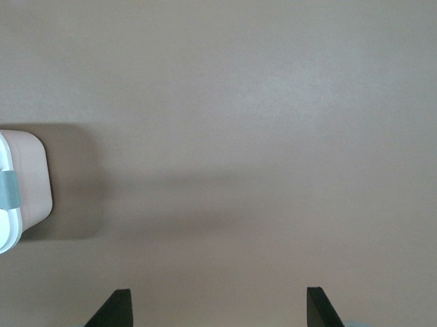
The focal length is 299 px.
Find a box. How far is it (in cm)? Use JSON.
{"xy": [13, 192], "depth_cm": 49.9}
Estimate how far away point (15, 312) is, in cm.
70.8
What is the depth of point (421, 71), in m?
0.575
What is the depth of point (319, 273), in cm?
66.5
